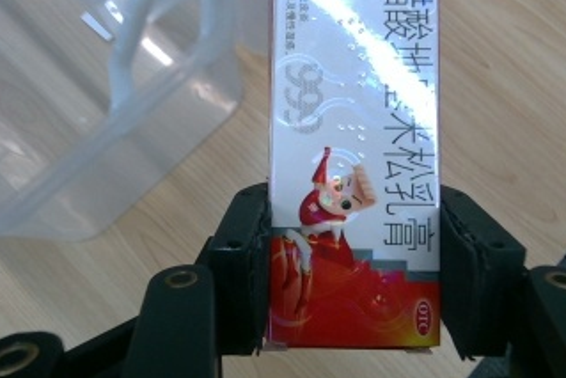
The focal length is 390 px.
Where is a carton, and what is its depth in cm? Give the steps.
Pixel: (355, 153)
Endpoints: (270, 161), (437, 163)
Apparent size = √((437 - 270)² + (163 - 161)²) = 167 px
Real size ≈ 4.1 cm
Distance from the camera = focal length · real size / apparent size = 390 · 4.1 / 167 = 9.6 cm
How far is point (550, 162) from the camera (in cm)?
30.0
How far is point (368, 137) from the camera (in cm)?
9.4
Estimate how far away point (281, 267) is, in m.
0.092
